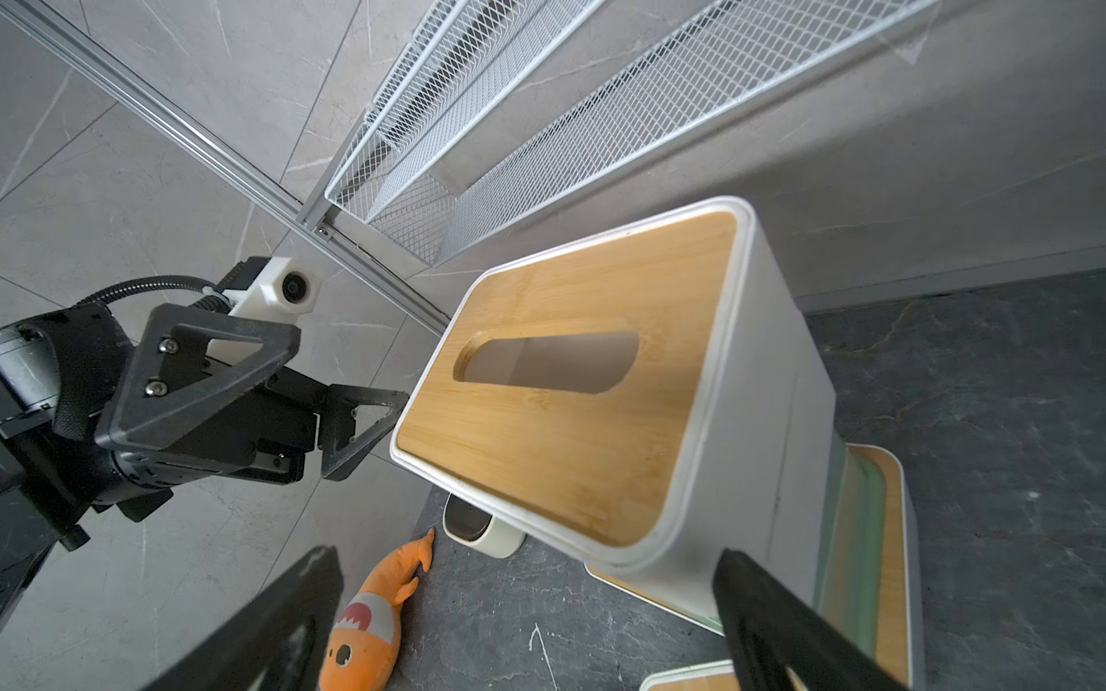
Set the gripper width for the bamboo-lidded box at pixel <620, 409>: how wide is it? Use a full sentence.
In reality, the bamboo-lidded box at pixel <620, 409> is 110 mm wide.
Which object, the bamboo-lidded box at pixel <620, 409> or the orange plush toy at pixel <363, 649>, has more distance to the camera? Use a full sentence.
Depth comparison of the bamboo-lidded box at pixel <620, 409> and the orange plush toy at pixel <363, 649>: the farther is the orange plush toy.
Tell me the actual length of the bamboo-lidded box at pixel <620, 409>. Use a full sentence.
Judging from the image, the bamboo-lidded box at pixel <620, 409> is about 204 mm long.
